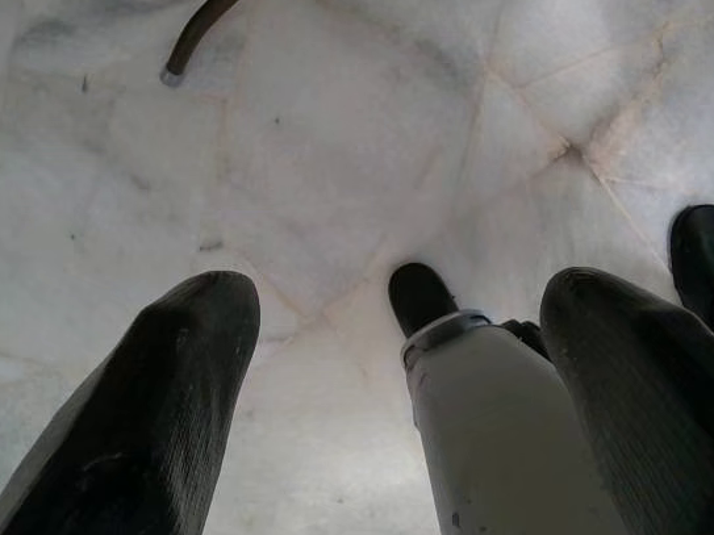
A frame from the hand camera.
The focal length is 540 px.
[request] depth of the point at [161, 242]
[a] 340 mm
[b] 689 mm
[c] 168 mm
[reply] b
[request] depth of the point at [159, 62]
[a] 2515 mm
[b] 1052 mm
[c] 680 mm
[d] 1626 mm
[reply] c
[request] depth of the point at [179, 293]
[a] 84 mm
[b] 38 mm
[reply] a
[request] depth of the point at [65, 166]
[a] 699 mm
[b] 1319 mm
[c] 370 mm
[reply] a
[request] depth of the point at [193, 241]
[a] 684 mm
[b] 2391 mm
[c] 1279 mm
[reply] a
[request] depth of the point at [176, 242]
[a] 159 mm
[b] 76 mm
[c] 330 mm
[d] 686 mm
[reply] d
